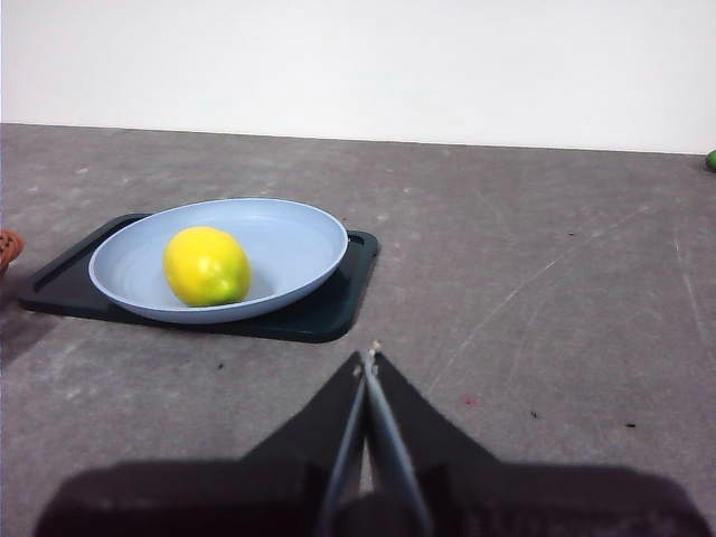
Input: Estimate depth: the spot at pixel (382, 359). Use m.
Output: Looking through the camera, the spot at pixel (382, 359) is about 0.125 m away.
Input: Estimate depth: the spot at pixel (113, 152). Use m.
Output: Looking through the camera, the spot at pixel (113, 152) is about 0.732 m away.
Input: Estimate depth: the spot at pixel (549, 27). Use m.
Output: Looking through the camera, the spot at pixel (549, 27) is about 0.670 m away.
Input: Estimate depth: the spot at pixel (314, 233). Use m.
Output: Looking through the camera, the spot at pixel (314, 233) is about 0.453 m away.
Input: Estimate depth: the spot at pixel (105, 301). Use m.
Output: Looking through the camera, the spot at pixel (105, 301) is about 0.387 m away.
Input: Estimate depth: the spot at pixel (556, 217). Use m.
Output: Looking through the camera, the spot at pixel (556, 217) is about 0.529 m away.
